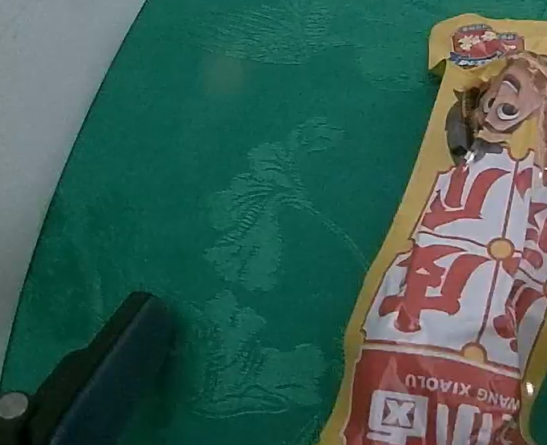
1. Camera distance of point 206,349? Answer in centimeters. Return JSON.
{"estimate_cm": 11.6}
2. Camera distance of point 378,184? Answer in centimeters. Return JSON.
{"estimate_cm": 12.8}
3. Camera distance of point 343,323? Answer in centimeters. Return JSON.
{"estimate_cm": 11.2}
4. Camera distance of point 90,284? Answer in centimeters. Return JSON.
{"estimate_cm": 12.9}
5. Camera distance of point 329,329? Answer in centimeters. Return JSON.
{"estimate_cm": 11.2}
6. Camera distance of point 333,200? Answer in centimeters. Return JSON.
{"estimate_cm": 12.8}
